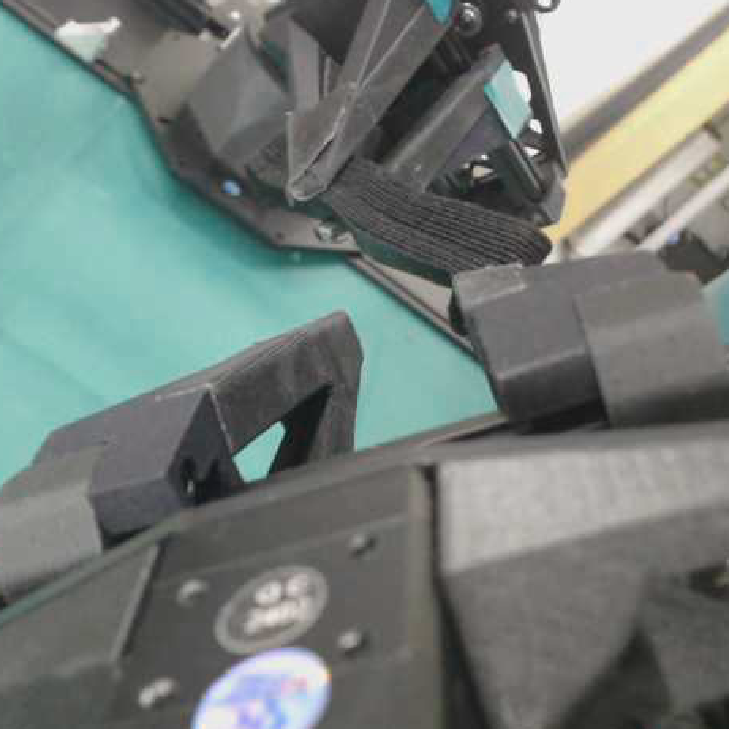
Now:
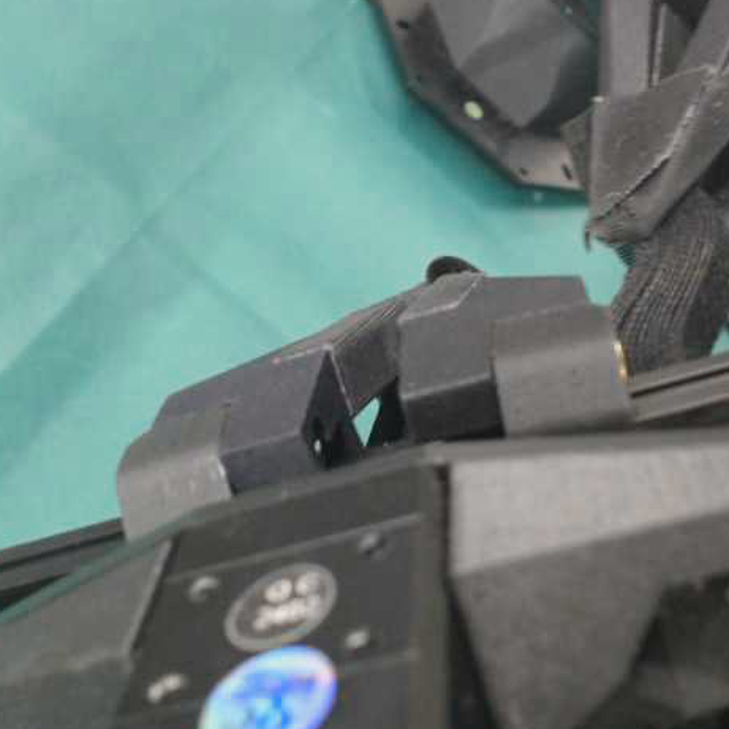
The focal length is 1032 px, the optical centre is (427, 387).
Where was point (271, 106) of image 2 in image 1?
[51, 191]
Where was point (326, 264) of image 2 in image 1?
[113, 320]
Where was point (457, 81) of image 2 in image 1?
[216, 165]
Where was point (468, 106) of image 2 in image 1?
[227, 185]
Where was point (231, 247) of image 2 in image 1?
[27, 308]
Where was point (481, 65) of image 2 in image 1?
[235, 152]
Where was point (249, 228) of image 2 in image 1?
[41, 292]
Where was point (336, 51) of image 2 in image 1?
[105, 144]
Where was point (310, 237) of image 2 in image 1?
[97, 298]
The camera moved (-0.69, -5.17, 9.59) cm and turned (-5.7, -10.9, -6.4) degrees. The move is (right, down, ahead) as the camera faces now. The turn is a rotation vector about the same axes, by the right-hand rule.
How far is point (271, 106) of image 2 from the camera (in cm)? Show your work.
In image 1: (51, 191)
Lens distortion: small
Without the rotation = (51, 191) rotated by (5.7, 10.9, 6.4) degrees = (283, 65)
Disparity in y = 65 - 106 = -41 px
Pixels from centre = 65 - 387 = -322 px
Depth = (focal length * move down - pixels from centre * move ahead) / disparity = (1032 * (-5.17) - (-322) * 9.59) / (-41) = (-5335.44 - (-3087.98)) / (-41) = -2247.46 / (-41) = 54.8 cm
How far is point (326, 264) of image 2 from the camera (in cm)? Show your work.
In image 1: (113, 320)
Lens distortion: small
Without the rotation = (113, 320) rotated by (5.7, 10.9, 6.4) degrees = (330, 197)
Disparity in y = 197 - 264 = -67 px
Pixels from centre = 197 - 387 = -190 px
Depth = (focal length * move down - pixels from centre * move ahead) / disparity = (1032 * (-5.17) - (-190) * 9.59) / (-67) = (-5335.44 - (-1822.1)) / (-67) = -3513.34 / (-67) = 52.4 cm
